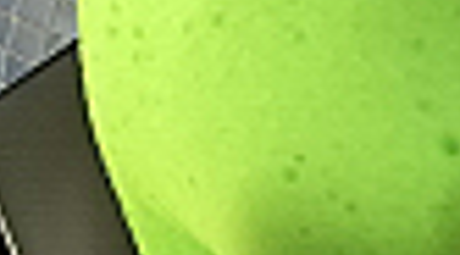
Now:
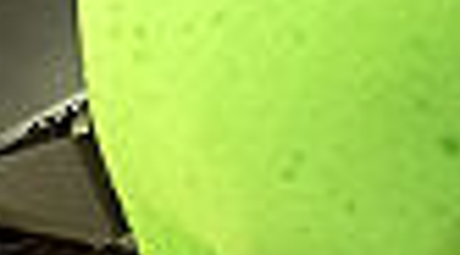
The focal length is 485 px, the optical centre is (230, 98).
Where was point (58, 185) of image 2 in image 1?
out of view
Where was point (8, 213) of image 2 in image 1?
out of view
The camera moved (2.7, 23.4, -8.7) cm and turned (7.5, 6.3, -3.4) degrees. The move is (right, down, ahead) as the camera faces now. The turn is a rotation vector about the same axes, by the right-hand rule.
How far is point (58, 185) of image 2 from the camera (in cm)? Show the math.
Match in image 1: out of view, so can't triangulate
Estimated depth ~ 28.7 cm
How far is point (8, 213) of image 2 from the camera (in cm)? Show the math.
Match in image 1: out of view, so can't triangulate
Estimated depth ~ 25.0 cm
